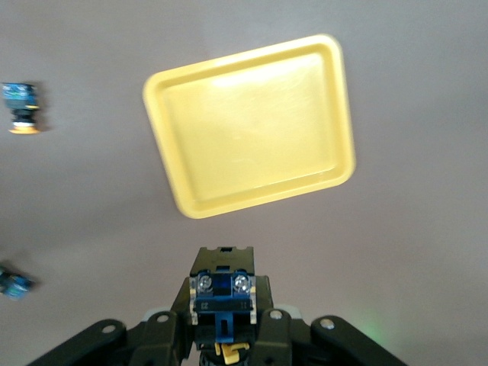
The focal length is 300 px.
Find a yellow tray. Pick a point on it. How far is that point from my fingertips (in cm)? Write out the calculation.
Where the fingertips would meet: at (226, 291), depth ≈ 16.4 cm
Yellow tray: at (252, 125), depth ≈ 53.3 cm
Ahead = object depth - fingertip depth = 53.3 - 16.4 = 36.9 cm
Right of the fingertips ≈ 2.2 cm
Down from the fingertips ≈ -16.6 cm
Total distance = sqrt(ahead^2 + right^2 + down^2) = sqrt(36.9^2 + 2.2^2 + (-16.6)^2) = 40.5 cm
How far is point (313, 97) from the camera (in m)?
0.526
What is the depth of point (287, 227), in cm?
60.0
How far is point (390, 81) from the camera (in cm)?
52.7
